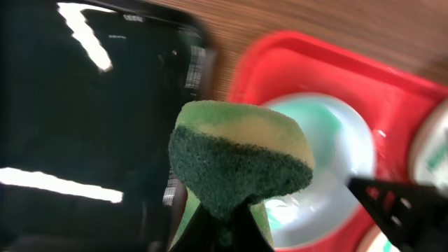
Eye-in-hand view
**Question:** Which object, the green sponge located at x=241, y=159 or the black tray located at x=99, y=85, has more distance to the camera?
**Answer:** black tray

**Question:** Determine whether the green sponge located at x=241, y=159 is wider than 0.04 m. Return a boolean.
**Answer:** True

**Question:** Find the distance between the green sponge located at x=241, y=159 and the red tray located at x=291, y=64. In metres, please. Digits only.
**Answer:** 0.182

